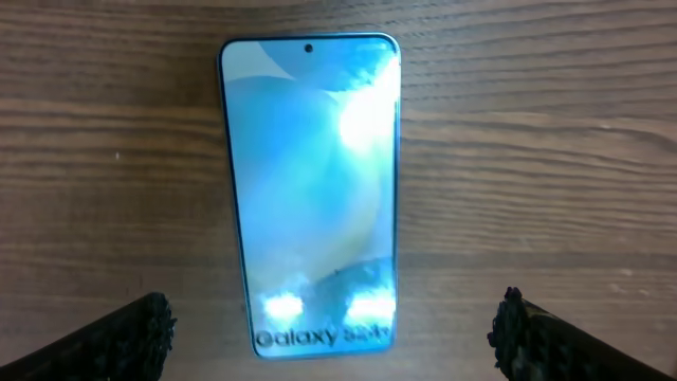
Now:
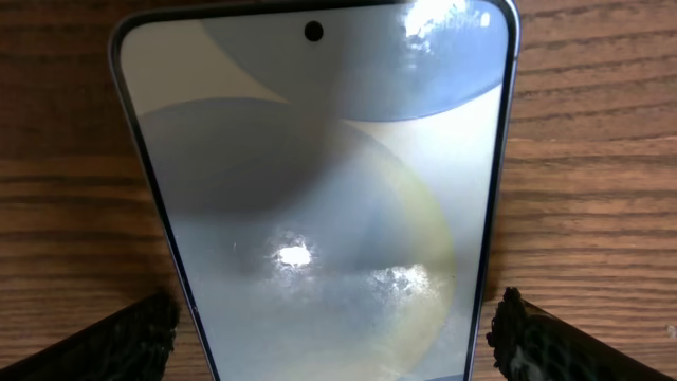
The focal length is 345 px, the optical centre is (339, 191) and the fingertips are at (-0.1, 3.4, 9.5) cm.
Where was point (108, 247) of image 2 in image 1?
[191, 161]
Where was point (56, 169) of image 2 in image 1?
[173, 114]
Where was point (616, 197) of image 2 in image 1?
[470, 146]
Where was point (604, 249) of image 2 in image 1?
[469, 179]
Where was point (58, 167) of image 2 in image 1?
[175, 113]
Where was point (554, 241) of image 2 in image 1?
[441, 172]
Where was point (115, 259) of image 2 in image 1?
[193, 170]
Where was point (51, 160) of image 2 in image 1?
[172, 109]
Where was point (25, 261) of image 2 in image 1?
[142, 169]
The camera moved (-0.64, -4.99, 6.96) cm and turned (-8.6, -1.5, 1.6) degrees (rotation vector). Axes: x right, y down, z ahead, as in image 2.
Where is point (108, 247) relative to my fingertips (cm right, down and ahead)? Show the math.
In image 1: (191, 161)
Lens distortion: small
Without the rotation = (191, 161) rotated by (8.6, 1.5, -1.6) degrees = (197, 112)
Shift in y = 112 − 247 = -135 px
Pixels from centre = 112 − 191 = -79 px
Depth = (focal length × move down − pixels from centre × move ahead) ÷ shift = (345 × (-4.99) − (-79) × 6.96) ÷ (-135) = (-1721.55 − (-549.84)) ÷ (-135) = -1171.71 ÷ (-135) = 8.7 cm
Right of the camera = (x − centre x) × depth ÷ focal length = (108 − 339) × 8.7 ÷ 345 = -5.8 cm
Down from the camera = (y − centre y) × depth ÷ focal length = (247 − 191) × 8.7 ÷ 345 = 1.4 cm
From the fingertips = (right, down, depth) − fingertips = (-5.8, 1.4, 8.7) − (-0.1, 3.4, 9.5) = (-5.7, -2.0, -0.8) cm
Between the fingers? no
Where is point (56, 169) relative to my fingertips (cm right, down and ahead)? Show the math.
In image 1: (173, 114)
Lens distortion: small
Without the rotation = (173, 114) rotated by (8.6, 1.5, -1.6) degrees = (174, 63)
Shift in x = 174 − 56 = 118 px
Pixels from centre = 174 − 339 = -165 px
Depth = (focal length × move right − pixels from centre × move ahead) ÷ shift = (345 × (-0.64) − (-165) × 6.96) ÷ 118 = (-220.8 − (-1148.4)) ÷ 118 = 927.6 ÷ 118 = 7.9 cm
Right of the camera = (x − centre x) × depth ÷ focal length = (56 − 339) × 7.9 ÷ 345 = -6.5 cm
Down from the camera = (y − centre y) × depth ÷ focal length = (169 − 191) × 7.9 ÷ 345 = -0.5 cm
From the fingertips = (right, down, depth) − fingertips = (-6.5, -0.5, 7.9) − (-0.1, 3.4, 9.5) = (-6.4, -3.9, -1.6) cm
Between the fingers? no
